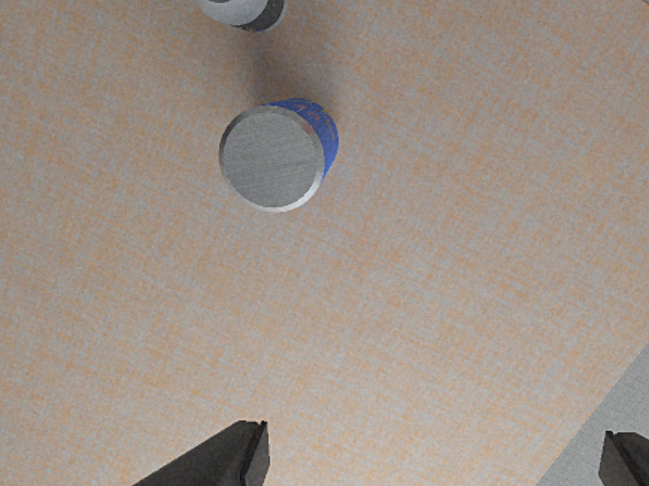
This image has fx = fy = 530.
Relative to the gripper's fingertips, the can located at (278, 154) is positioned 82 millimeters left, 37 millimeters up and 232 millimeters forward.
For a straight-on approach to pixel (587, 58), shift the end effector 140 millimeters right and 97 millimeters up.
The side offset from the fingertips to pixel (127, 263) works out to 251 millimeters left.
